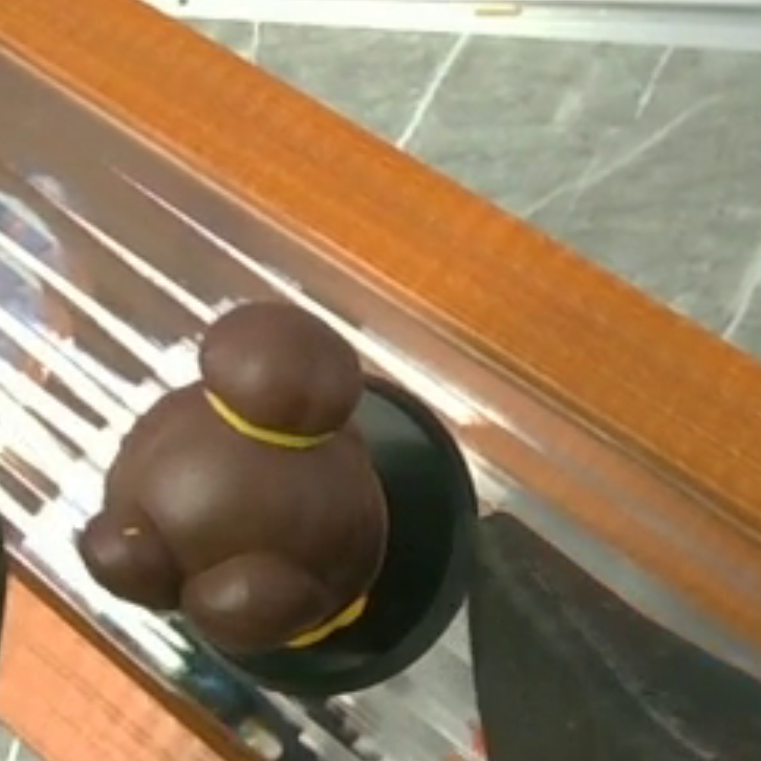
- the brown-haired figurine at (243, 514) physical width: 3.0 centimetres
